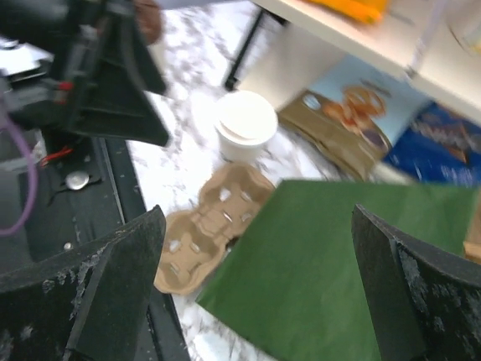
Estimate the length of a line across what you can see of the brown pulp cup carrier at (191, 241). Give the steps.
True span ~ 21.1 cm
Edges: (156, 287), (250, 166)
Apparent span = sqrt((250 - 156)**2 + (287 - 166)**2) = 153 px
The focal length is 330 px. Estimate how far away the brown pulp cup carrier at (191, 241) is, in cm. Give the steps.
Distance = focal length * true span / apparent span = 330 * 21.1 / 153 = 45.5 cm
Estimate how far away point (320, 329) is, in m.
0.291
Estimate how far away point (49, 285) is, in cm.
7.3
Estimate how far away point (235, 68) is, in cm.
59.7
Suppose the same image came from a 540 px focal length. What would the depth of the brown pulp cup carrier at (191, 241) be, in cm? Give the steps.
Distance = focal length * true span / apparent span = 540 * 21.1 / 153 = 74.5 cm
